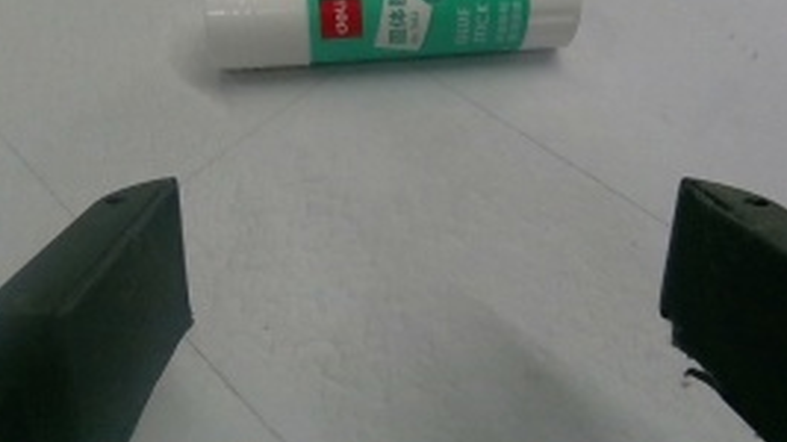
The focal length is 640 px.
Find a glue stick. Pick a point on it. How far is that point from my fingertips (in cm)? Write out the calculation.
Where the fingertips would meet: pixel (417, 228), depth ≈ 11.2 cm
Glue stick: pixel (331, 13), depth ≈ 16.0 cm
Forward = object depth - fingertip depth = 16.0 - 11.2 = 4.8 cm
Right of the fingertips ≈ -1.8 cm
Down from the fingertips ≈ -5.0 cm
Straight-line distance = √(forward² + right² + down²) = √(4.8² + (-1.8)² + (-5.0)²) = 7.2 cm
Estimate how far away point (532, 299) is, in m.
0.14
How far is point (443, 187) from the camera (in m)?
0.15
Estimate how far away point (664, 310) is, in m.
0.10
